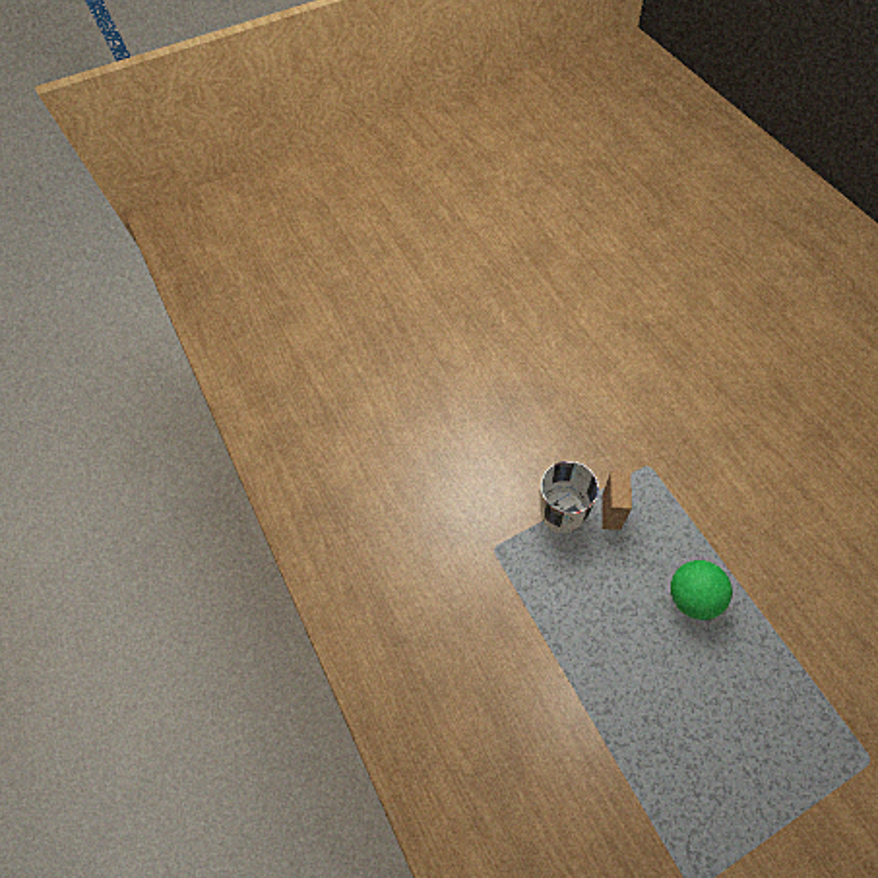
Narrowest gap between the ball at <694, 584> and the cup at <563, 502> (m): 0.117 m
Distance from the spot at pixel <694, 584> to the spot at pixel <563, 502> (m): 0.189 m
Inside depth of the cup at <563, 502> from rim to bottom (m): 0.076 m
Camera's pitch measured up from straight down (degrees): 29 degrees
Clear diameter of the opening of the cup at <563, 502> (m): 0.064 m
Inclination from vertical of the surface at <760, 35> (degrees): 0 degrees
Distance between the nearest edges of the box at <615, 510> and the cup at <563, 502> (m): 0.016 m
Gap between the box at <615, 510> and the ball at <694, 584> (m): 0.080 m
